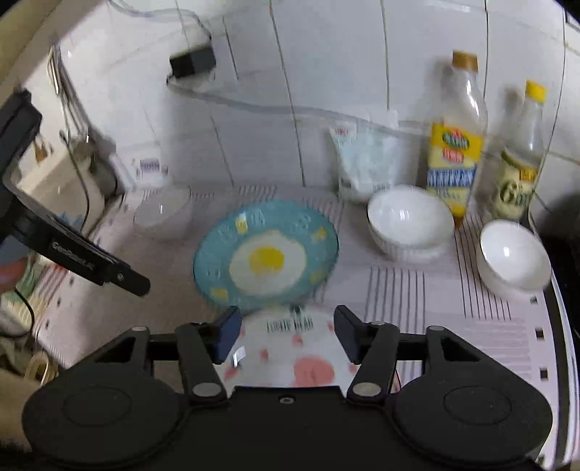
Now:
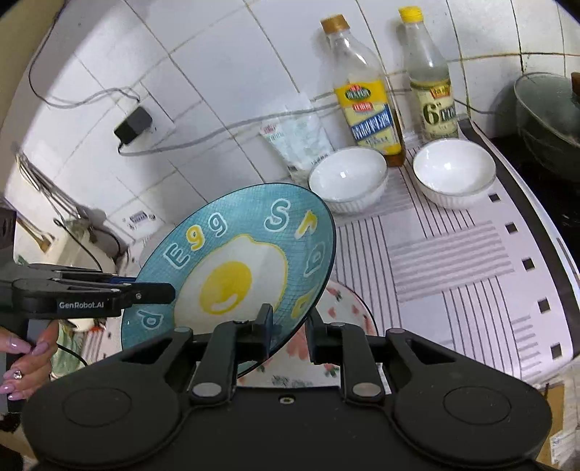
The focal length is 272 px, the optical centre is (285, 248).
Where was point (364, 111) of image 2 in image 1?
[452, 160]
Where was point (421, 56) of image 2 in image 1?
[526, 134]
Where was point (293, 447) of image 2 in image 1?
on the gripper
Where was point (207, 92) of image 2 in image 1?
[292, 61]
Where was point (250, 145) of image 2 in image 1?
[308, 137]
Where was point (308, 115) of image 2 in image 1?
[388, 136]
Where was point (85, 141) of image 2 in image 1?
[129, 59]
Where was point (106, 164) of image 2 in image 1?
[141, 93]
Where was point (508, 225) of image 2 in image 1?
[537, 331]
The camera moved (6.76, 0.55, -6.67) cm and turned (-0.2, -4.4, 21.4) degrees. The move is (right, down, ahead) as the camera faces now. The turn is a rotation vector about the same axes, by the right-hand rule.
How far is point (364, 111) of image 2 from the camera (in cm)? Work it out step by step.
In image 1: (452, 160)
Lens distortion: too large to triangulate
Estimated depth ≈ 34.3 cm
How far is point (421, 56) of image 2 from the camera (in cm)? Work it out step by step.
In image 1: (526, 134)
Lens distortion: too large to triangulate
Estimated depth ≈ 26.5 cm
